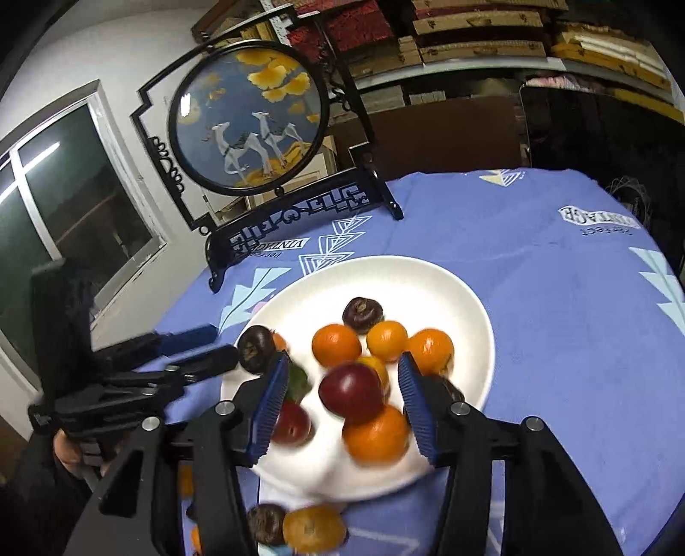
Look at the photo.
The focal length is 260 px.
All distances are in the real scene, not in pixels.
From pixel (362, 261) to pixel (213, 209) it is 1.395 m.
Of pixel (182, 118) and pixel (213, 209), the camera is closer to pixel (182, 118).
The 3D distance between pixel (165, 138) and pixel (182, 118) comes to 1.088 m.
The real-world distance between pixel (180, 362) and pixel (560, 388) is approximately 0.281 m.
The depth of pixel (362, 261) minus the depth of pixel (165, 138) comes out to -0.699 m.
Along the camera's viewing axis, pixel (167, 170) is 0.403 m out.
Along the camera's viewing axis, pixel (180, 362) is 0.139 m out.
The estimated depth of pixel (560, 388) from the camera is 0.149 m.
